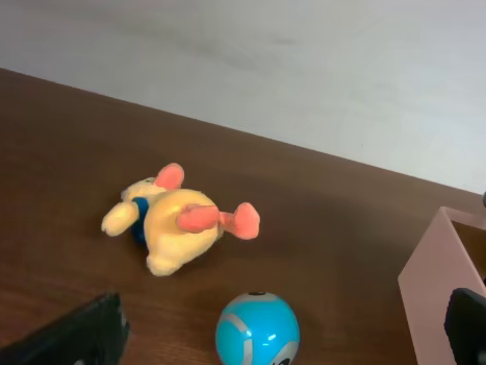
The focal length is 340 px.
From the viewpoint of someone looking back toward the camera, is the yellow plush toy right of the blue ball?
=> Yes.
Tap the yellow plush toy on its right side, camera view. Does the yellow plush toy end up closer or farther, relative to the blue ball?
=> Farther.
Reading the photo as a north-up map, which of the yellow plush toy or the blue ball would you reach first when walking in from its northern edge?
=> The yellow plush toy.
